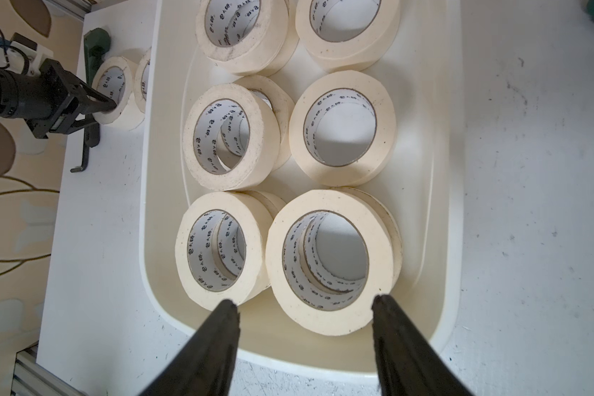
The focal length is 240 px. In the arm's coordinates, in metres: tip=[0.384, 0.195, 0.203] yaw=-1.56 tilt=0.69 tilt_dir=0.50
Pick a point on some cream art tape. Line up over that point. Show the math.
Cream art tape: at (273, 260)
Spot straight below the gripper: (362, 248)
Offset right in the picture: about -0.074 m
Offset up in the picture: about -0.005 m
Picture right, in the arm's axes = (cos(yaw), sin(yaw)) = (cos(-1.56), sin(-1.56)) = (0.011, -1.000)
Picture up, in the arm's axes = (-sin(yaw), cos(yaw)) = (1.000, 0.011)
Move = offset right * picture right + offset up * picture up = -0.074 * (0.011, -1.000) + (-0.005) * (1.000, 0.011) = (-0.006, 0.074) m
New position = tip + move = (0.384, 0.195) + (-0.006, 0.074) = (0.378, 0.269) m
Distance to move = sqrt((-0.006)^2 + 0.074^2) = 0.074 m
Lined up already (within 0.02 m)? 0.074 >= 0.02, so no
